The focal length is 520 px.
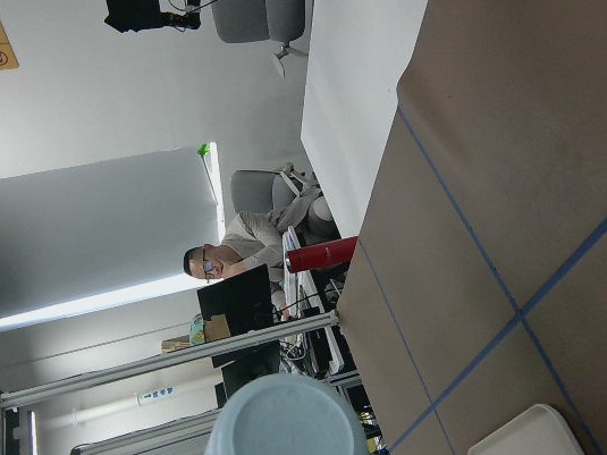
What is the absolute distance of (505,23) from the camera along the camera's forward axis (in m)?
0.59

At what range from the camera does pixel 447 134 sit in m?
0.75

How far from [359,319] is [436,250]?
0.53 m

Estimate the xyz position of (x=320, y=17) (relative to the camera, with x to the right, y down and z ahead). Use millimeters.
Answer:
(47, -582, 1454)

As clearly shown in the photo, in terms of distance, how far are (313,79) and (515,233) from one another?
1.10 meters

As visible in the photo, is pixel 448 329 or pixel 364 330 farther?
pixel 364 330

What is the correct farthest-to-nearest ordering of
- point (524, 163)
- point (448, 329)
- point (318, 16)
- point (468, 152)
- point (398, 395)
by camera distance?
point (318, 16)
point (398, 395)
point (448, 329)
point (468, 152)
point (524, 163)

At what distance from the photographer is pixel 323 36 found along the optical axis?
145.5 cm

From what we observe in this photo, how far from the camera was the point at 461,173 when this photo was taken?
29.17 inches

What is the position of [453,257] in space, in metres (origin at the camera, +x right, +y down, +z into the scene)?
(0.232, 0.046, 0.812)

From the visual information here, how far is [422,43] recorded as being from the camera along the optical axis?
76.8 cm

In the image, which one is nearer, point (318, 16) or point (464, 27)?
point (464, 27)

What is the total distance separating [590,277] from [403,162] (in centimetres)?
41.9

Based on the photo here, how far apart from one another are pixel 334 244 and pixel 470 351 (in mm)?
686

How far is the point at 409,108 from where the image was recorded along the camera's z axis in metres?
0.85

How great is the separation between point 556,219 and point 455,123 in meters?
0.21

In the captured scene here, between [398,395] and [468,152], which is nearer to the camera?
[468,152]

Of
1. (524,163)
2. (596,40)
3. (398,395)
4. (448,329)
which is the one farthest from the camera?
(398,395)

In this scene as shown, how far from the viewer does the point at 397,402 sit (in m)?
1.20

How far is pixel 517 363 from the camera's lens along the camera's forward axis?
0.70 metres

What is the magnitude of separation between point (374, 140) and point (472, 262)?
0.58 meters

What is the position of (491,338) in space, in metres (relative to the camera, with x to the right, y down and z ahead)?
(0.272, 0.161, 0.756)

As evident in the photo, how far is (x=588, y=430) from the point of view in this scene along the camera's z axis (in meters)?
0.60
